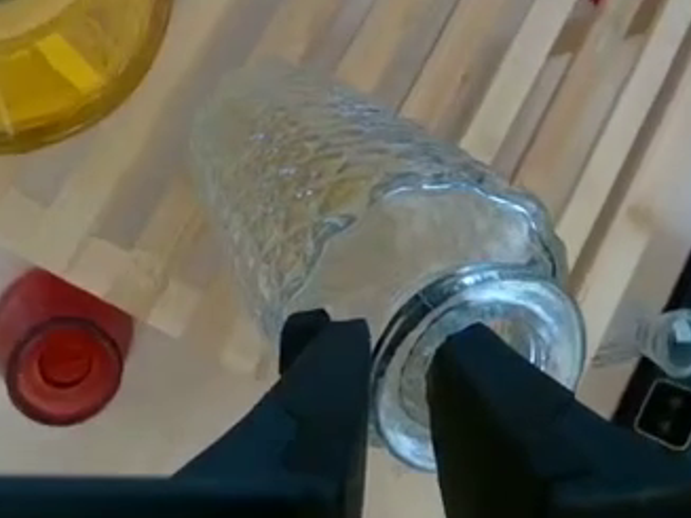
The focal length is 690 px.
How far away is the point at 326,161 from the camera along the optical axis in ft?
0.496

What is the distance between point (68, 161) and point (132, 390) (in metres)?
0.206

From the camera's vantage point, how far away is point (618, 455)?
6.4cm

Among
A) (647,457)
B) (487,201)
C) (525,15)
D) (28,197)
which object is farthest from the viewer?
(525,15)

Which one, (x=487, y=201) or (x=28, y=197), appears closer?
(x=487, y=201)

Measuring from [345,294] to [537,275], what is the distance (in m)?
0.033

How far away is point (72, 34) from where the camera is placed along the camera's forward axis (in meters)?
0.115

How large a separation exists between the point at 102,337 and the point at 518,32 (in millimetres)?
201

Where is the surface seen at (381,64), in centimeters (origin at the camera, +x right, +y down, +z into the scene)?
(1.2, -6.8, 23.4)

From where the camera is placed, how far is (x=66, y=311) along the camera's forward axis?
0.278 m

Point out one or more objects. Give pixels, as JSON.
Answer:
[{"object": "clear ribbed vase", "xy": [343, 201]}]

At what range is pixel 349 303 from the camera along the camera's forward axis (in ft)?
0.393

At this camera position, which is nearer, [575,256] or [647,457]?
[647,457]

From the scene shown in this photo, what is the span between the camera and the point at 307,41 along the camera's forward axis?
226mm

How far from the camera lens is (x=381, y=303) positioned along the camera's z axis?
0.115 metres

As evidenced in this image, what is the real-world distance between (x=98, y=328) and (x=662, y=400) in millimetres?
402

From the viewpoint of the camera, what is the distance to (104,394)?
27.4 centimetres

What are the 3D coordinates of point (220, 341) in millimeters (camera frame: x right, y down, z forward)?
(-41, 27, 223)
